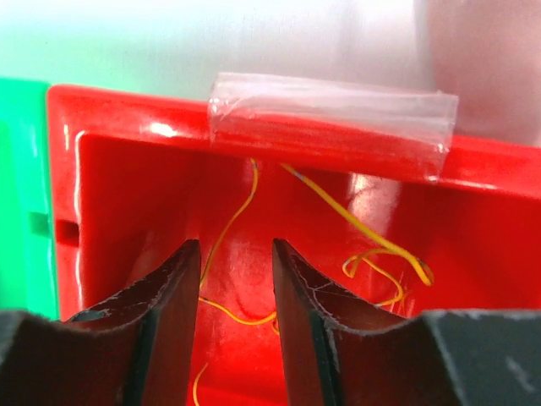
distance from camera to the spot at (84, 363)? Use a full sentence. Along the camera's viewing axis, the spot at (84, 363) is 4.4 cm out.
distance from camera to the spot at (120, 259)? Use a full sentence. Along the camera's viewing axis, the spot at (120, 259) is 10.5 cm out.
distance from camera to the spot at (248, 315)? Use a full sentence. Along the camera's viewing axis, the spot at (248, 315) is 17.6 cm out.
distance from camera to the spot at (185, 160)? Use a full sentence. Along the camera's viewing axis, the spot at (185, 160) is 14.0 cm out.
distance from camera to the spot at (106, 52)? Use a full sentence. Along the camera's viewing axis, the spot at (106, 52) is 14.8 cm out.
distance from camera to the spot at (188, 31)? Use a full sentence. Along the camera's viewing axis, the spot at (188, 31) is 14.3 cm out.
